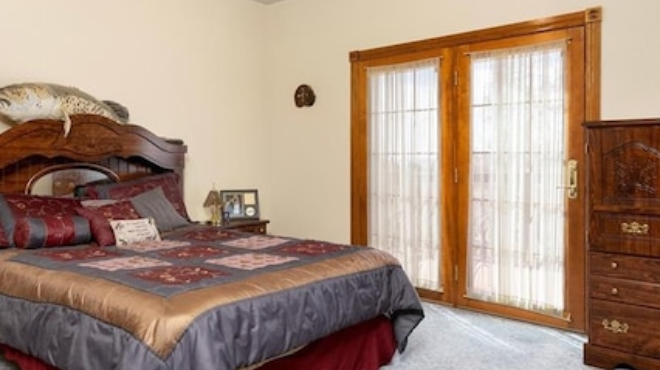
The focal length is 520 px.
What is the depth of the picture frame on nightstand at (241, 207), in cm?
471.5
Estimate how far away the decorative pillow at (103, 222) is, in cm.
332.1
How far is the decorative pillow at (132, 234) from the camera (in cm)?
328.1
